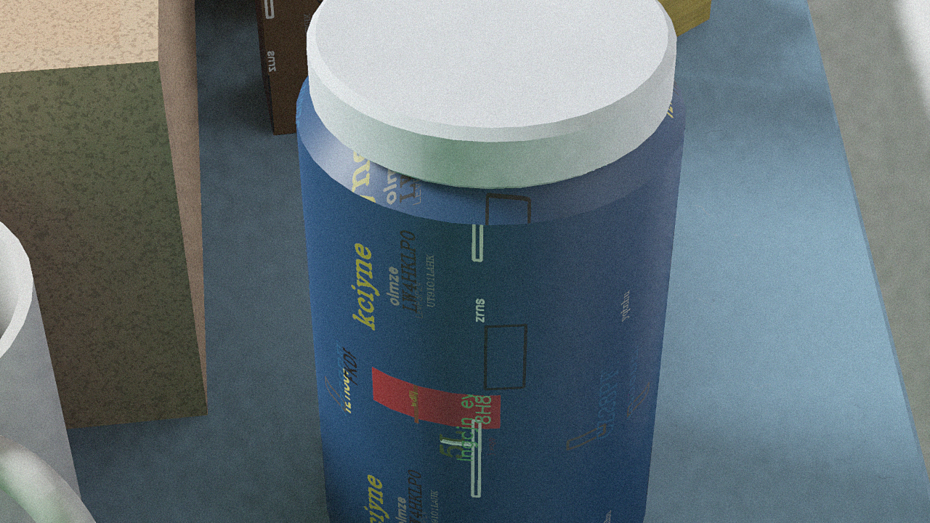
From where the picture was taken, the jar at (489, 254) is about 33.5 cm away.
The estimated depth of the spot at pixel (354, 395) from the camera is 38.0 cm.
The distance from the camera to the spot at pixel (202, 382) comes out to 46.5 cm.
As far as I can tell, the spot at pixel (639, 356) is 37.7 cm from the camera.
